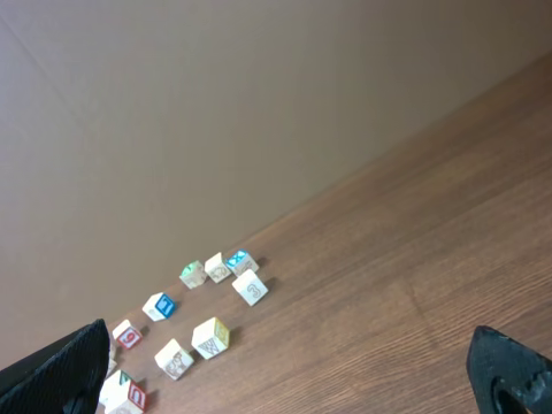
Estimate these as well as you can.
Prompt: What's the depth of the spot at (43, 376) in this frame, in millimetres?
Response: approximately 72 mm

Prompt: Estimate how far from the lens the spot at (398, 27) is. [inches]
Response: approximately 21.3 in

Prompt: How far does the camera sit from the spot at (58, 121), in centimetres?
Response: approximately 57.4 cm

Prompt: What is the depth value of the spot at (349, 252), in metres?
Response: approximately 0.451 m

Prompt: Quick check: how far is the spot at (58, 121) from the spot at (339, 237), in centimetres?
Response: approximately 45.7 cm

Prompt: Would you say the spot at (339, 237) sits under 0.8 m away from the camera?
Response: yes

